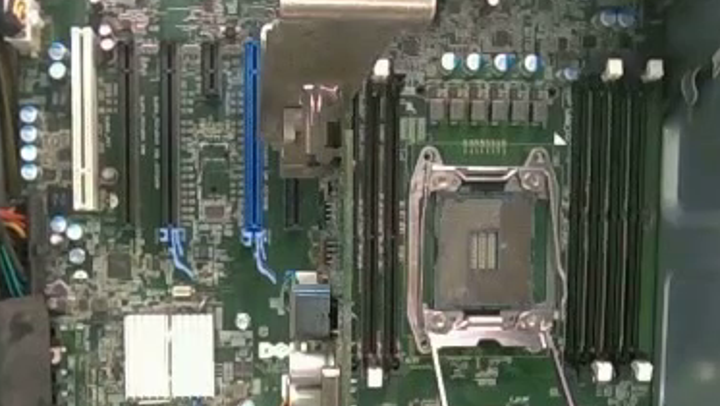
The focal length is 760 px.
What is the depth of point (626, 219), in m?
0.384
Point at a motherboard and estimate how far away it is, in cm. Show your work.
Pixel: (201, 271)
Endpoints: (35, 218), (655, 218)
Size in the image = 655 - 35 = 620 px
Real size ≈ 31.1 cm
Distance = focal length × real size / size in the image = 760 × 31.1 / 620 = 38.1 cm
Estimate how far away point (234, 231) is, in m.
0.379
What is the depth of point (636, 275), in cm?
38.4
